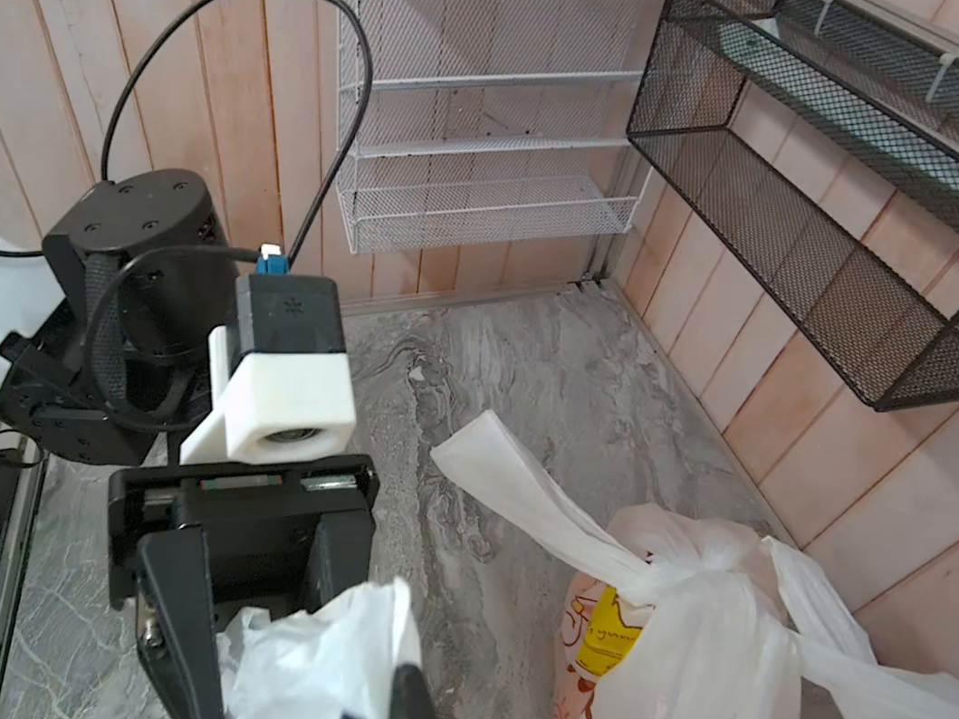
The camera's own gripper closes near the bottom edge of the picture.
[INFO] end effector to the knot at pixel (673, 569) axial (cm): 21.0
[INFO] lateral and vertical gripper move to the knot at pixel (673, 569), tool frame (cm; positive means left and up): [-16.5, -18.0]
